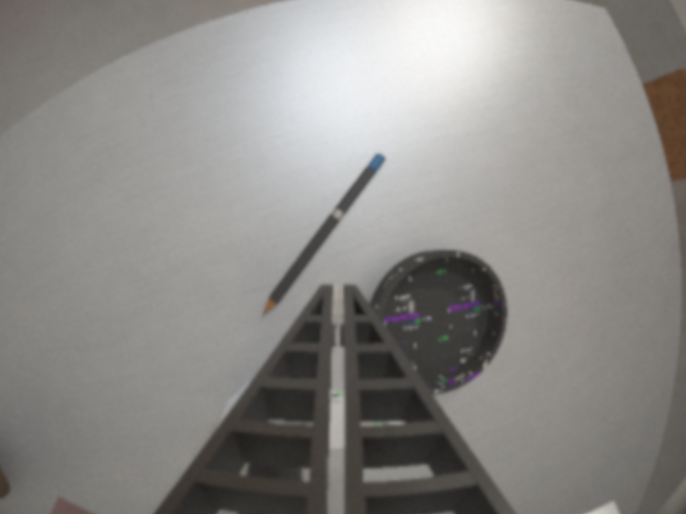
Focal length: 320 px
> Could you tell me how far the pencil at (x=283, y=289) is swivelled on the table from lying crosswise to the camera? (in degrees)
Roughly 53°
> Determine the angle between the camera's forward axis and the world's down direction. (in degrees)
Roughly 8°
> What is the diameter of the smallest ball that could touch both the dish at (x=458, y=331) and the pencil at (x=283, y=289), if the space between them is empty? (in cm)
Roughly 4.8 cm
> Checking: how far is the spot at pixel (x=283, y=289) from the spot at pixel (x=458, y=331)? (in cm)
Roughly 13.3 cm
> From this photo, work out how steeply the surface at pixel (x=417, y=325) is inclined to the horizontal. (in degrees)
Roughly 0°
